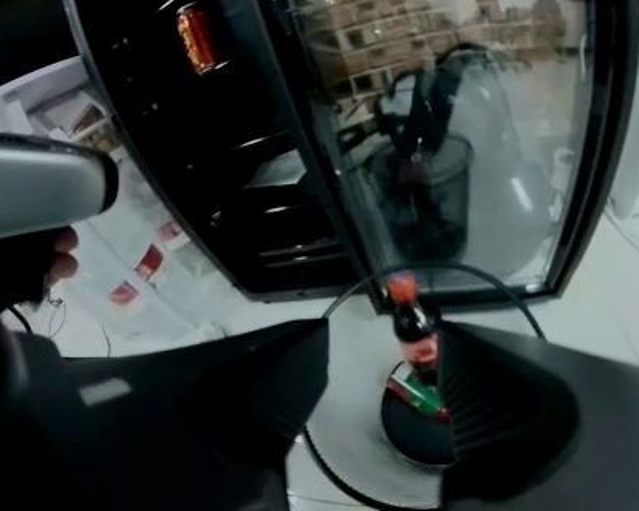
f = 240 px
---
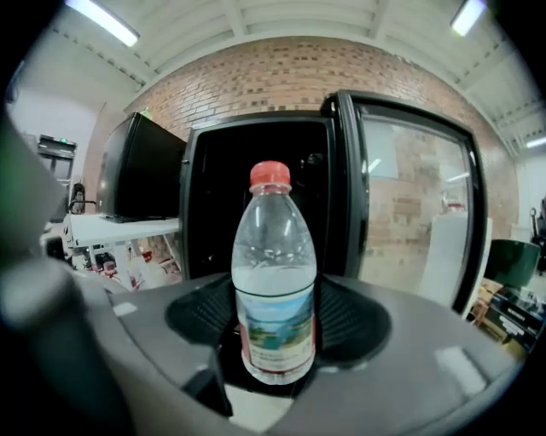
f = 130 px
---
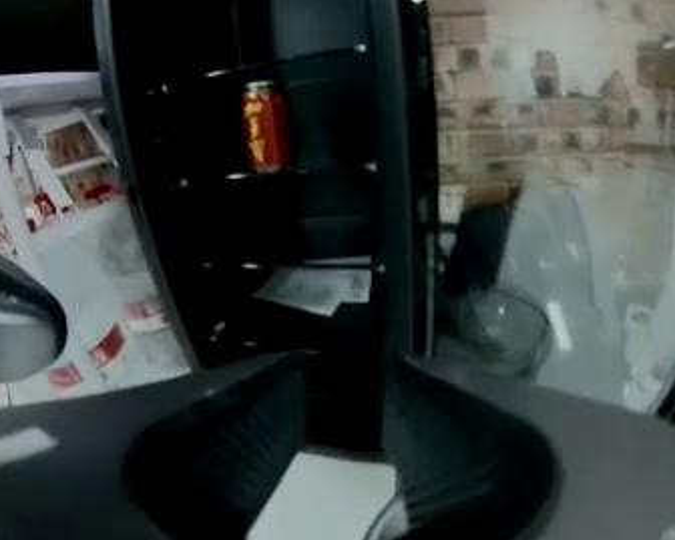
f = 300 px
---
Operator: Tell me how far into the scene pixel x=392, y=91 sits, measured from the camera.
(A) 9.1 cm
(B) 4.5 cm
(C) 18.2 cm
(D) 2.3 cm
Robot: (C) 18.2 cm
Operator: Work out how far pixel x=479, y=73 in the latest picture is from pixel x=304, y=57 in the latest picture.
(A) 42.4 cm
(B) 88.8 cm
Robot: (A) 42.4 cm
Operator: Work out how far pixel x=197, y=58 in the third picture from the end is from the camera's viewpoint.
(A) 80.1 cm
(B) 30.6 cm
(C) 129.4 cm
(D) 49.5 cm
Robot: (B) 30.6 cm
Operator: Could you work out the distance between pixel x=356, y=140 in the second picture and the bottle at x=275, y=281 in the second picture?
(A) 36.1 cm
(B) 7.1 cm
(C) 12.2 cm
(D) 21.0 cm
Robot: (D) 21.0 cm
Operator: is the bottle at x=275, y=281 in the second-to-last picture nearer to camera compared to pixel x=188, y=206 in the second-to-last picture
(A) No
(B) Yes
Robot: (B) Yes
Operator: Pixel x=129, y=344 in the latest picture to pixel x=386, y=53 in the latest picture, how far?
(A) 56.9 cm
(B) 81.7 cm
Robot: (B) 81.7 cm
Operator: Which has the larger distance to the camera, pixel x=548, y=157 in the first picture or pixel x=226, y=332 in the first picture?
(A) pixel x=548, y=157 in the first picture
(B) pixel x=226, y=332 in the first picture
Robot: (B) pixel x=226, y=332 in the first picture
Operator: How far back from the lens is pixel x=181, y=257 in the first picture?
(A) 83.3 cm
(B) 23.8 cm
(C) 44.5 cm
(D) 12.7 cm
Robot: (A) 83.3 cm
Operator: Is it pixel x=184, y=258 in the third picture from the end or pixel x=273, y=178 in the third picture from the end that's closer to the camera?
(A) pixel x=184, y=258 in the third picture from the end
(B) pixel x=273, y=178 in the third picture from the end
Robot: (B) pixel x=273, y=178 in the third picture from the end
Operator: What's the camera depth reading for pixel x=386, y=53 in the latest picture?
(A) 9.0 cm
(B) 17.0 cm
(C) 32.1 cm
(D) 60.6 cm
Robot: (B) 17.0 cm
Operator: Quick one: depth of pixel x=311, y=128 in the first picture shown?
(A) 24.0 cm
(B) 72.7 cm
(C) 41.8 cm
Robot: (A) 24.0 cm
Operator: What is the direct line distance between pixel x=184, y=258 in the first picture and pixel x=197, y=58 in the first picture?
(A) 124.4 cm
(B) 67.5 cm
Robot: (B) 67.5 cm
